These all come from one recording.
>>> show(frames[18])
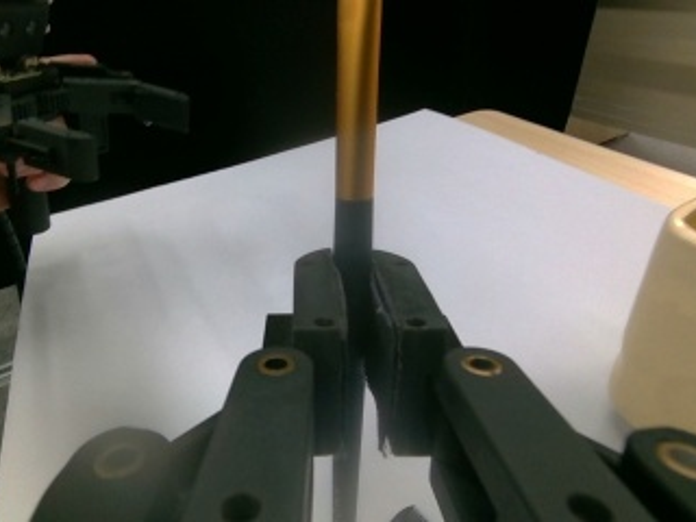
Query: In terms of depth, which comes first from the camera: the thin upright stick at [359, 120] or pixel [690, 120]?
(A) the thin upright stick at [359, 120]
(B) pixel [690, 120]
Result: A
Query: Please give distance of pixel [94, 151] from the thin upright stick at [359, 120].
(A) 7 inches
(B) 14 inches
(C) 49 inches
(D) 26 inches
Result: A
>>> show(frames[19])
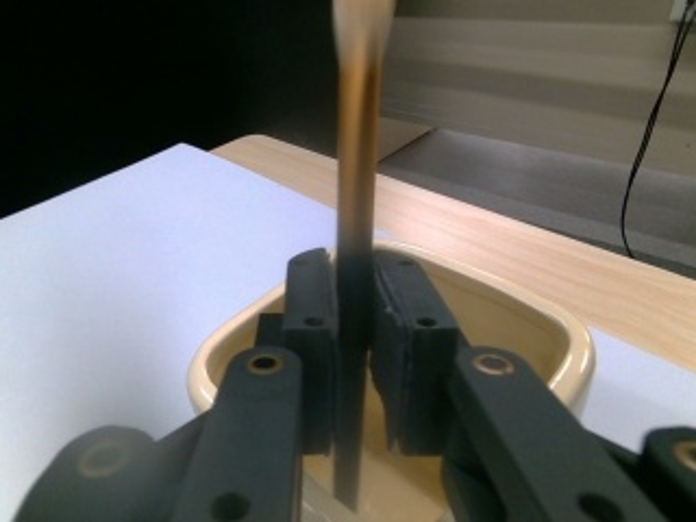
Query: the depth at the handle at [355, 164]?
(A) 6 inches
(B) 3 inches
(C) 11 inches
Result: B
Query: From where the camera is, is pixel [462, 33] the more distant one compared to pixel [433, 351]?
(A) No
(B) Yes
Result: B
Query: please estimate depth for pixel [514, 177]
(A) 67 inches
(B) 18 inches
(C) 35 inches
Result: A
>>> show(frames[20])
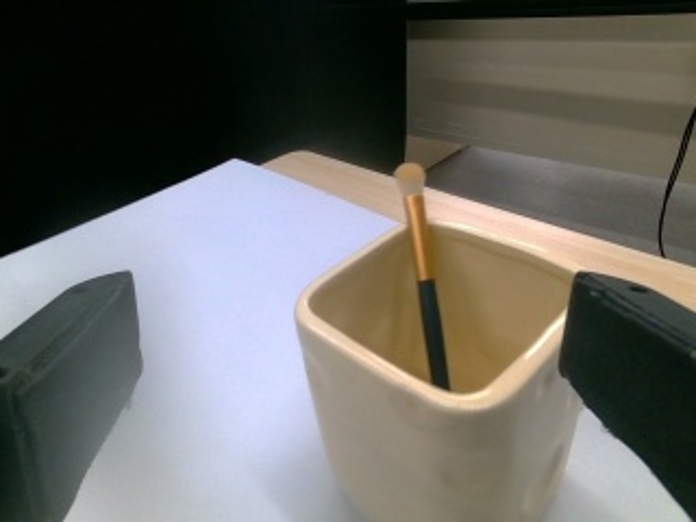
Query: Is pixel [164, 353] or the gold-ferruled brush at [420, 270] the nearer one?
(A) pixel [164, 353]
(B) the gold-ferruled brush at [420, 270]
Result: B
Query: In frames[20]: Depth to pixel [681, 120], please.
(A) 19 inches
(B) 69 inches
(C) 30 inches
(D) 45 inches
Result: D
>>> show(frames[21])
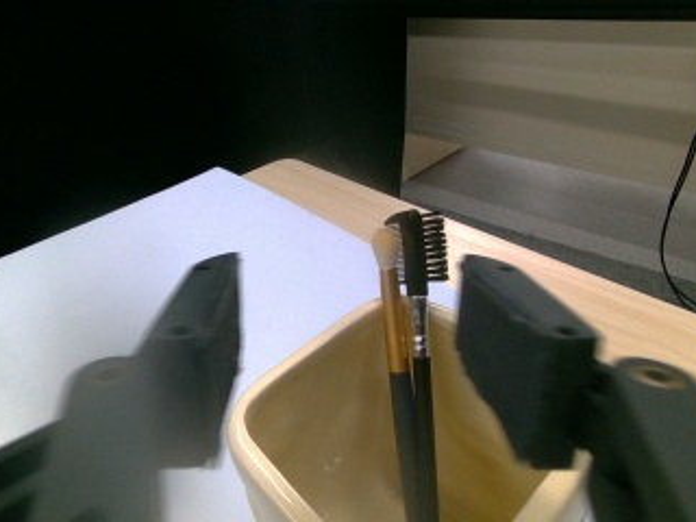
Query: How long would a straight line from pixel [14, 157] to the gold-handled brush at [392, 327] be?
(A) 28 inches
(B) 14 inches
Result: A
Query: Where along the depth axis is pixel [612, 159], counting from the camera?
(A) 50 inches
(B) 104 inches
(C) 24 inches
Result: A
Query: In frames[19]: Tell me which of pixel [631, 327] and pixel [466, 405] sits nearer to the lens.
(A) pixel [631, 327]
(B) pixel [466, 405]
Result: B
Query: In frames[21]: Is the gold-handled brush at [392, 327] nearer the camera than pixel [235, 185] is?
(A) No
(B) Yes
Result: B
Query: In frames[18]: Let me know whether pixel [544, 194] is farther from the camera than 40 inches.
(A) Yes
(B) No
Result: B
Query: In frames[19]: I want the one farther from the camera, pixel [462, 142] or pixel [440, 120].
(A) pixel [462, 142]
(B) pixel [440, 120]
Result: A
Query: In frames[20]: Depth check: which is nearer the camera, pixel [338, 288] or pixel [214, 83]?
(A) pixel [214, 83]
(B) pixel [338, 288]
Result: B
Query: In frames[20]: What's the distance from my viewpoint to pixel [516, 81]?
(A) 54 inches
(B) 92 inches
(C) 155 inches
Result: A
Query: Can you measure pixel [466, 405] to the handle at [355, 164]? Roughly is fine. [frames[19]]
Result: 2 inches
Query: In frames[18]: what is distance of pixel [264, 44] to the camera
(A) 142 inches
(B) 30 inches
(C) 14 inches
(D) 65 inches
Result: B
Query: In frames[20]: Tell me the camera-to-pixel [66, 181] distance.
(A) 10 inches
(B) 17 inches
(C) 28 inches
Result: C
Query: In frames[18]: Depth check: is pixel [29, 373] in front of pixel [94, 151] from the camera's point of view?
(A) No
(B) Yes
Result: A
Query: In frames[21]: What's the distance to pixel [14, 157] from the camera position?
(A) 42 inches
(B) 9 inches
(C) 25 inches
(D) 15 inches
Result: C
